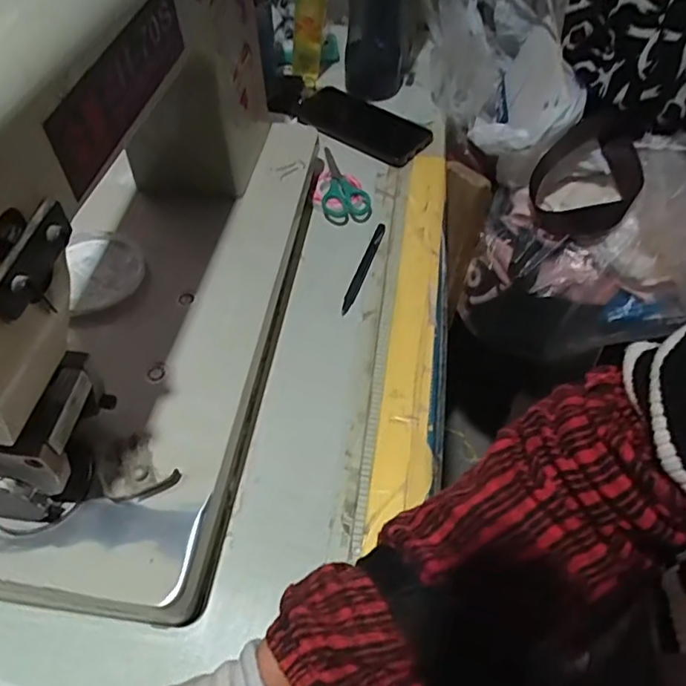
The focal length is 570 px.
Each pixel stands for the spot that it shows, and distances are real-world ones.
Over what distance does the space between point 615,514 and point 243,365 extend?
0.278 metres

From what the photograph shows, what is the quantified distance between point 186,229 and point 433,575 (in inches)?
15.10

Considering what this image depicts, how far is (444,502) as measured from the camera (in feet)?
1.017

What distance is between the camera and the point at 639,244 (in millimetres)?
680

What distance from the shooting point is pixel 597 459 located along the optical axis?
0.288m

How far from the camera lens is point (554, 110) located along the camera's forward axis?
70.1 centimetres

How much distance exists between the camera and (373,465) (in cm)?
44.8

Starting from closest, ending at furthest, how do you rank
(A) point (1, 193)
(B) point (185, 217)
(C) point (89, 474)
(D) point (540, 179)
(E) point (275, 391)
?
1. (A) point (1, 193)
2. (C) point (89, 474)
3. (E) point (275, 391)
4. (B) point (185, 217)
5. (D) point (540, 179)

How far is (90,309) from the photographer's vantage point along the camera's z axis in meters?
0.464

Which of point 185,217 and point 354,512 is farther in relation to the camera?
point 185,217

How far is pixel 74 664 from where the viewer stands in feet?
1.194

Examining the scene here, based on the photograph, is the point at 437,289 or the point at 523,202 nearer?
the point at 437,289

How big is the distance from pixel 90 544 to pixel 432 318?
33.3 centimetres

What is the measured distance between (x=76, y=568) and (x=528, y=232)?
60.0 centimetres

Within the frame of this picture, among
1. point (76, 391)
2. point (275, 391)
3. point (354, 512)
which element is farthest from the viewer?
point (275, 391)

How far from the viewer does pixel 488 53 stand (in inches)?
34.81

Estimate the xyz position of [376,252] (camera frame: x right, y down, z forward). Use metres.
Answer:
(0.035, -0.093, 0.587)

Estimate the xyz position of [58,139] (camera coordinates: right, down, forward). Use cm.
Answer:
(-13.7, -9.8, 27.4)

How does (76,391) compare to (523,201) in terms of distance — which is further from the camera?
(523,201)

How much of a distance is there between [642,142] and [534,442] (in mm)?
520

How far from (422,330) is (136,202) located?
306 millimetres

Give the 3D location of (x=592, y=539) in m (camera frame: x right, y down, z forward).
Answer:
(0.126, 0.099, 0.286)

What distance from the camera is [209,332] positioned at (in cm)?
45.4
